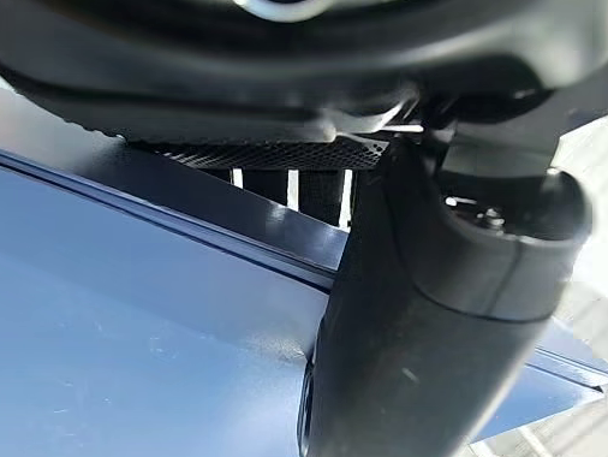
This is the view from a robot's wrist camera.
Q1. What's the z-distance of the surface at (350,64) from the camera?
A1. 54 mm

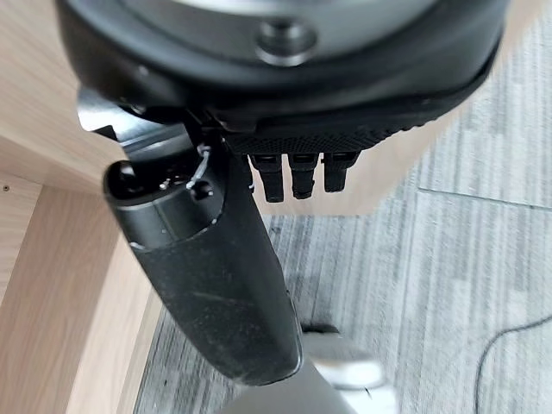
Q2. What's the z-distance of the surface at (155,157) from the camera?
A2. 64 mm

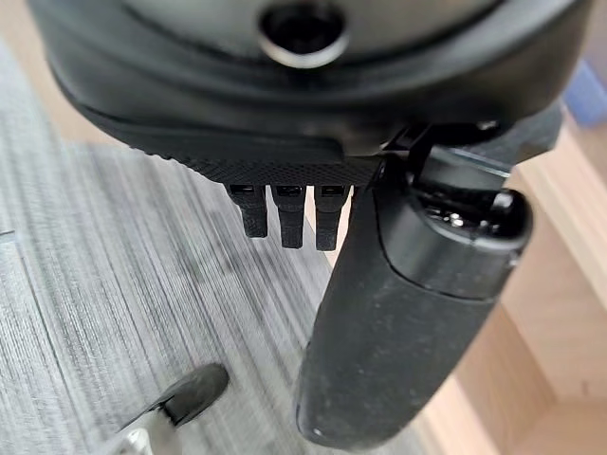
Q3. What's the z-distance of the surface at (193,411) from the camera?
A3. 490 mm

